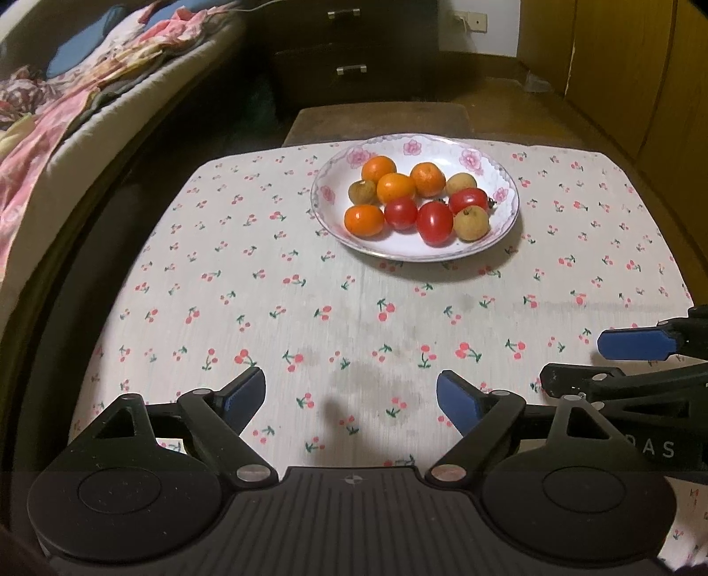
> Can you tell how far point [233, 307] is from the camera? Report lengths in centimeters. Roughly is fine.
26 centimeters.
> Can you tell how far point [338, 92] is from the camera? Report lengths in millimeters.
It's 923 millimeters away.
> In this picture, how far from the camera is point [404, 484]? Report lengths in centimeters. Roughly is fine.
Estimated at 5 centimeters.
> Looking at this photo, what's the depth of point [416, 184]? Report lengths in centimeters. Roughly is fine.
Maybe 29 centimeters.
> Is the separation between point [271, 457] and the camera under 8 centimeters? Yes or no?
no
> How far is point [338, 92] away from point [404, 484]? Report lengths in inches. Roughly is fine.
Straight line: 44 inches.
